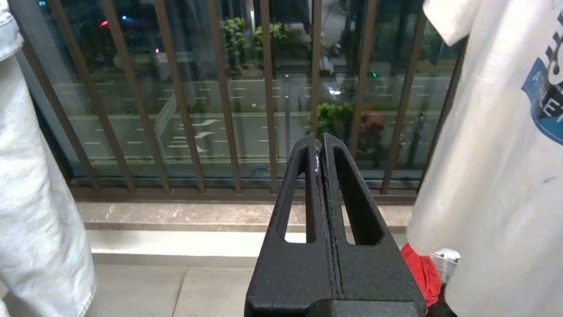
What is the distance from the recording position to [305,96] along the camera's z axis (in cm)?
100.2

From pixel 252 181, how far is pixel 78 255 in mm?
591

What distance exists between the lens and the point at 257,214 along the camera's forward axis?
120.9 centimetres

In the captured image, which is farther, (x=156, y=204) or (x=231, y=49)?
(x=156, y=204)

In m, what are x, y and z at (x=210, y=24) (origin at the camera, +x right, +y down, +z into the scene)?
(-0.186, -0.355, 0.886)

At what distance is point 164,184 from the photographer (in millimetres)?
1246

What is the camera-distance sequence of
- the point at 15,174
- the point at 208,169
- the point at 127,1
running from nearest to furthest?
the point at 15,174 → the point at 127,1 → the point at 208,169

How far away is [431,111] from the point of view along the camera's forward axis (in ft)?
3.303

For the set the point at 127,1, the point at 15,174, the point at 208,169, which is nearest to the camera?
the point at 15,174

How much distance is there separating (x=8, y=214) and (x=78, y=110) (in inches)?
22.29

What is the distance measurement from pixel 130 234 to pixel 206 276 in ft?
1.113

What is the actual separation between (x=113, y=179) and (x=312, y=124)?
31.29 inches

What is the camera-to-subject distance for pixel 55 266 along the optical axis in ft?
2.431

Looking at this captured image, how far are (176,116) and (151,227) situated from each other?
0.442m

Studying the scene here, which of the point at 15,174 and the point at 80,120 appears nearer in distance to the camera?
the point at 15,174

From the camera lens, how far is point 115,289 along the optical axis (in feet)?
4.384

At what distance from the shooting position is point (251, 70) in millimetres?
962

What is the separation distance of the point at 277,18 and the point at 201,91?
0.322 metres

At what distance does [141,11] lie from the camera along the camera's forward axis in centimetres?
87.6

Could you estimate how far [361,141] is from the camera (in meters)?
1.095

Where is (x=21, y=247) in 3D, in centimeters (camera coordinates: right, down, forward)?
(-51.2, 17.6, 66.4)

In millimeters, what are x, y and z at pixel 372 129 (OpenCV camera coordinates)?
(292, -93, 1062)

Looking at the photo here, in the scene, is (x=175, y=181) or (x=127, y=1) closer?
(x=127, y=1)
